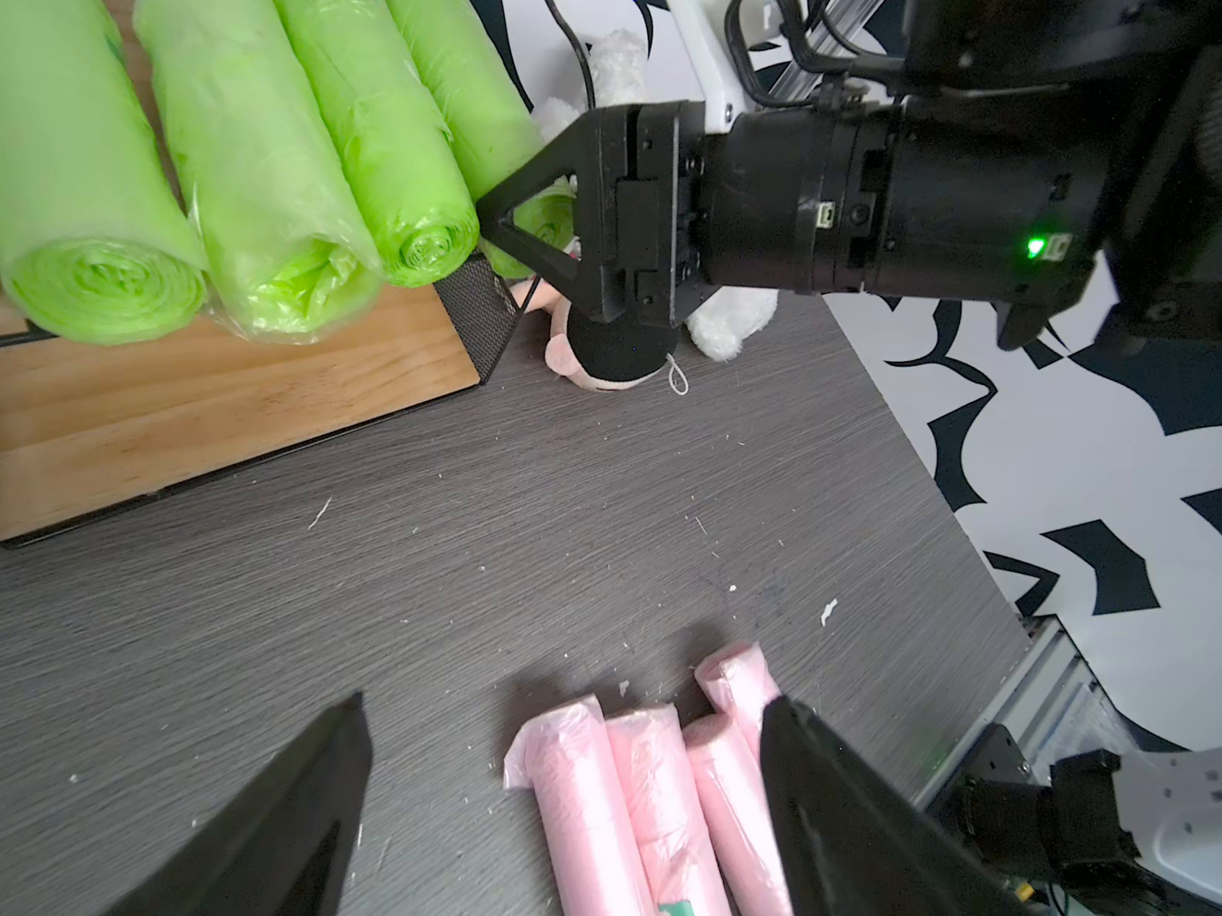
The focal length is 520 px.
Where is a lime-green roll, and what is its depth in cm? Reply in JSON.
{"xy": [462, 71], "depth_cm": 23.2}
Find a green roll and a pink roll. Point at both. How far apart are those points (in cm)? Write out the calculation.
Green roll: at (98, 257), depth ≈ 14.4 cm
Pink roll: at (646, 741), depth ≈ 32.1 cm
Gap across the image ≈ 28.9 cm
Depth gap = 32.1 − 14.4 = 17.7 cm
Straight-line distance = √(gap across the image² + depth gap²) = √(28.9² + 17.7²) = 33.9 cm
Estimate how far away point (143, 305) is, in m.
0.160
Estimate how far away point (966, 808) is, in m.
0.435
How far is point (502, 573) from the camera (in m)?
0.371
